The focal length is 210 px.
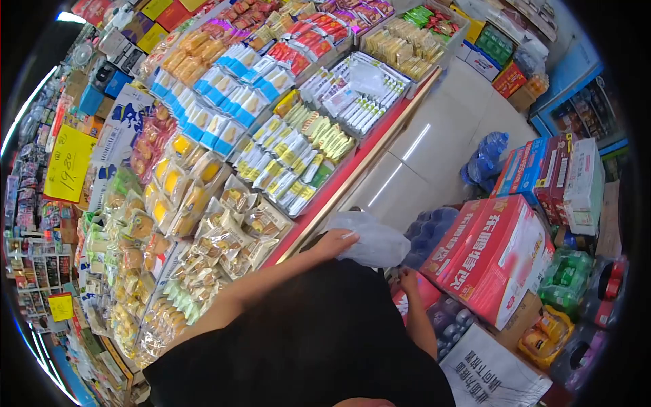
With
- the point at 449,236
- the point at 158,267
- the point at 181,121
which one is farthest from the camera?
the point at 449,236

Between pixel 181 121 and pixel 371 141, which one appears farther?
pixel 371 141

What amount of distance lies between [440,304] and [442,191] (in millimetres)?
971

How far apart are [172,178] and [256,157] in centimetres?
26.9

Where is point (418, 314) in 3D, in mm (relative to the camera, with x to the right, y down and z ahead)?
(256, 266, 429)

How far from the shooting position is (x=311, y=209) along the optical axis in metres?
0.69

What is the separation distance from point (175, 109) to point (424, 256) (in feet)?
3.94

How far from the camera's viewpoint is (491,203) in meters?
0.59

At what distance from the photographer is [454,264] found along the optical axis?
606 mm

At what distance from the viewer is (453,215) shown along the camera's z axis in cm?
84.0

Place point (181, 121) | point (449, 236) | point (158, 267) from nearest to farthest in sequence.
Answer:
point (181, 121) → point (158, 267) → point (449, 236)

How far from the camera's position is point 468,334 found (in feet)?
1.36

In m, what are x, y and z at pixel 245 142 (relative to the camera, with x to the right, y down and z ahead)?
(-0.212, -0.197, 0.570)

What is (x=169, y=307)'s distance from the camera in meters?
0.63

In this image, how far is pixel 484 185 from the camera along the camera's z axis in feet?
3.96

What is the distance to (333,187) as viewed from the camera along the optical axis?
704 millimetres

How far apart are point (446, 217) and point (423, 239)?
0.17 metres

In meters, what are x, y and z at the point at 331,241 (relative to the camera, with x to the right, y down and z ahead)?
(0.034, 0.075, 0.473)

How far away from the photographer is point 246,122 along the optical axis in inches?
19.99

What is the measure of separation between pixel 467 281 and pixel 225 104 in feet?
2.94

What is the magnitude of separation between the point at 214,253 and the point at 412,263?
2.843 feet

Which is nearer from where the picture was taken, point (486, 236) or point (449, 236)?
point (486, 236)
